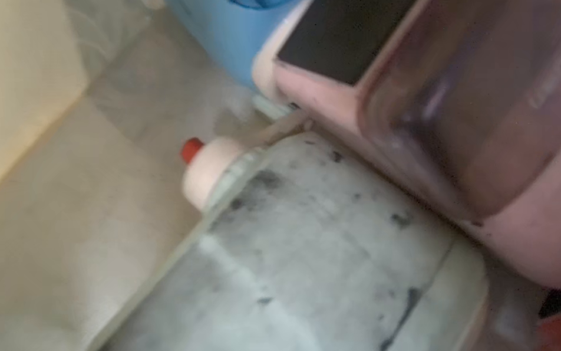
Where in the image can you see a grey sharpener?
(273,301)

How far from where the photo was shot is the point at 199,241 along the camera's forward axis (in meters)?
0.090

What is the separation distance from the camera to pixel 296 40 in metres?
0.120

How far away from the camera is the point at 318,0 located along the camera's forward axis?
12.2 cm

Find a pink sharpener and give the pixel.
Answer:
(530, 100)

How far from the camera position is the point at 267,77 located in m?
0.129
